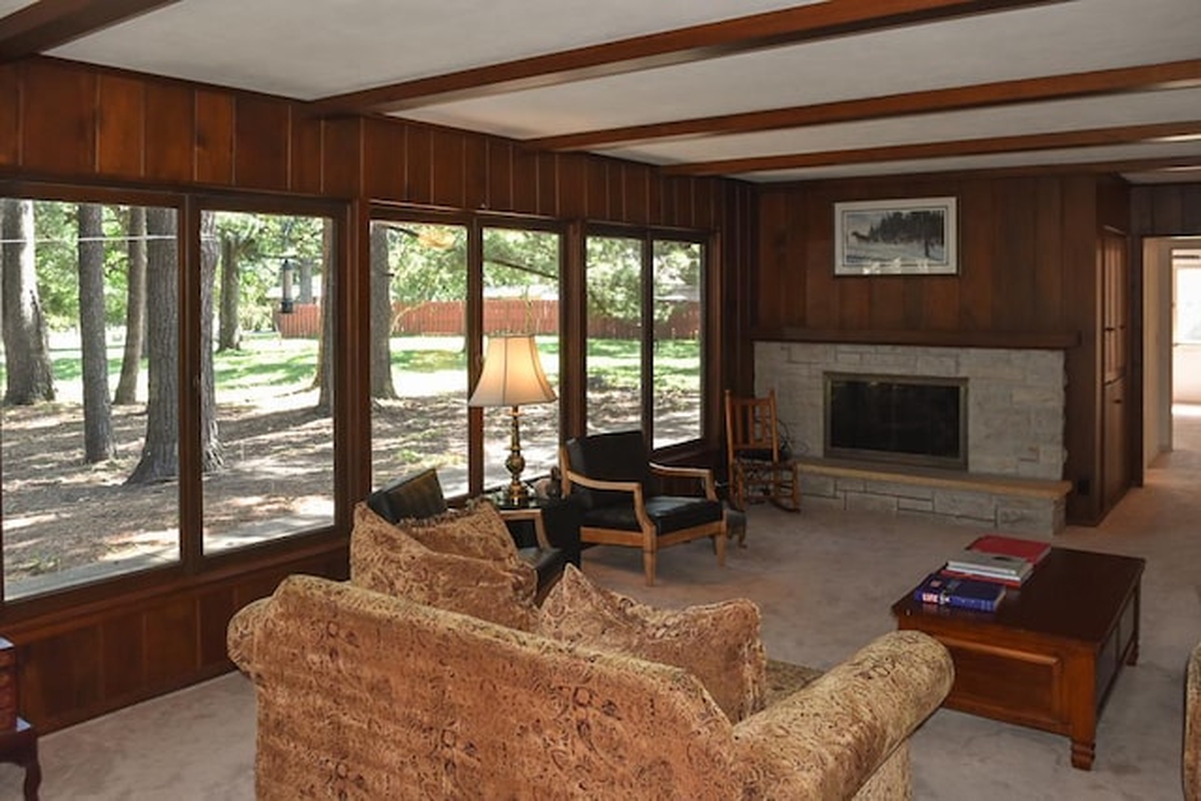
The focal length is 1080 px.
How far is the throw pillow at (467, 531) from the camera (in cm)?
348.0
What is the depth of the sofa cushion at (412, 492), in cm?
417.6
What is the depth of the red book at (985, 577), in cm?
416.4
